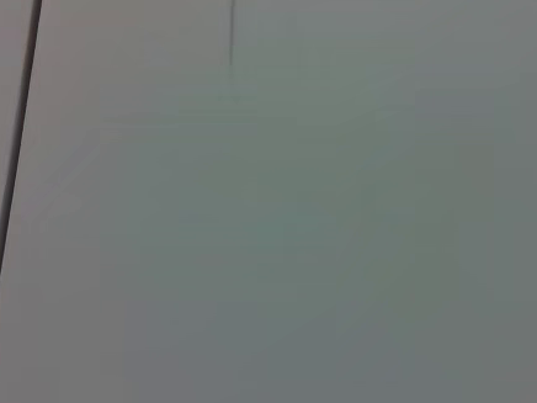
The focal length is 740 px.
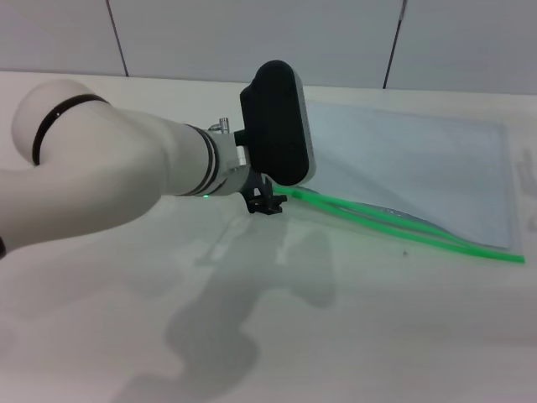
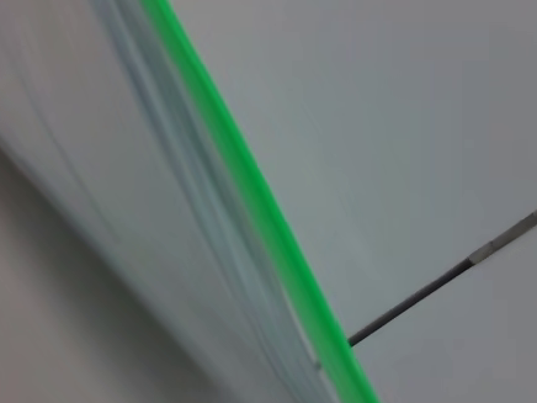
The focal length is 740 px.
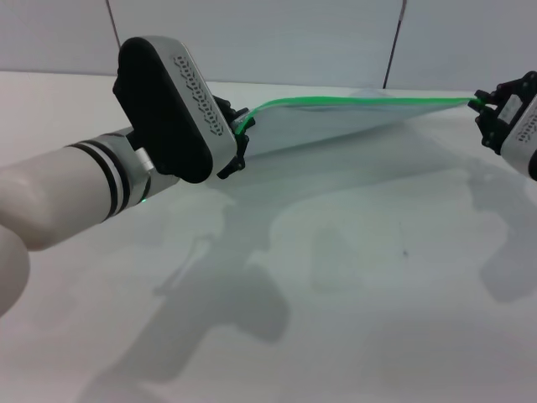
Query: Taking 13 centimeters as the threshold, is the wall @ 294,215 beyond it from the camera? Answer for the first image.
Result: yes
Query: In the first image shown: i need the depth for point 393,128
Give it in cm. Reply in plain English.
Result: 31.9 centimeters or so.
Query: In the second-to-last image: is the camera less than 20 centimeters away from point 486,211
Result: no
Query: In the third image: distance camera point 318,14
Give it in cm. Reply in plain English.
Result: It's roughly 33.5 centimeters from the lens.
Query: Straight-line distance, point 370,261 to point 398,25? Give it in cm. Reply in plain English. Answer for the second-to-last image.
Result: About 10.7 centimeters, straight-line.
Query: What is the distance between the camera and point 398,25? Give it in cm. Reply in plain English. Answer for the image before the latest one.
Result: The camera is 32.9 centimeters from point 398,25.
